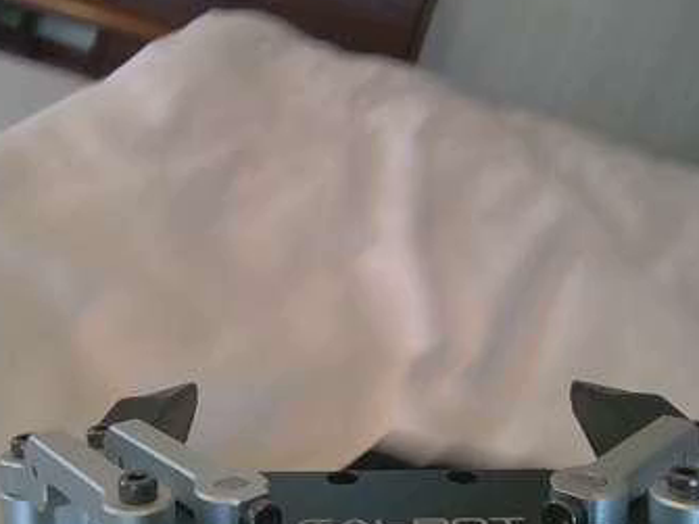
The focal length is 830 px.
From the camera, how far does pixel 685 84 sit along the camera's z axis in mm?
3524

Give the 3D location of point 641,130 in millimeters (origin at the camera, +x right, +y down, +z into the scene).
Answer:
(1282, -578, 3593)

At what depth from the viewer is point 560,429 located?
410 mm

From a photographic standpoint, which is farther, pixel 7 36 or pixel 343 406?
pixel 7 36

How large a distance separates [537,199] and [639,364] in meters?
0.329

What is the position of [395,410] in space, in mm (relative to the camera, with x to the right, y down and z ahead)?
(21, 68, 383)

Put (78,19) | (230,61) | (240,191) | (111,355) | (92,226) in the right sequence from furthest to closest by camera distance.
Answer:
(78,19)
(230,61)
(240,191)
(92,226)
(111,355)

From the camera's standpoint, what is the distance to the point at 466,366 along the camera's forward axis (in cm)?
44.3

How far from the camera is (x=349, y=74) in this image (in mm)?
1230

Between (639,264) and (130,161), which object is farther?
(639,264)

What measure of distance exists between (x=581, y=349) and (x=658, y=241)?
0.399m

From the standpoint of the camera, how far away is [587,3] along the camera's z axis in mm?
3389

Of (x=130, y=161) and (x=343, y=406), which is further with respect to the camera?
(x=130, y=161)

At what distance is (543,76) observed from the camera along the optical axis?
11.464ft

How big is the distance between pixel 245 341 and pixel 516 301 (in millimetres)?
222

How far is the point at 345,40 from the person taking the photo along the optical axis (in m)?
2.945

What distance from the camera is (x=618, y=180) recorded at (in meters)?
1.107

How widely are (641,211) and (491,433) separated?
67.6cm

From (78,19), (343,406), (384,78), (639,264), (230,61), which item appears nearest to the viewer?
(343,406)

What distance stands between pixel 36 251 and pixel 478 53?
10.796 feet

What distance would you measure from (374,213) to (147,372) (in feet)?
1.067

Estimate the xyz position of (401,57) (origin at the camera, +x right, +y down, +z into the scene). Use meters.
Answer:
(0.191, -0.748, 2.977)

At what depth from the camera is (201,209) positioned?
509 millimetres
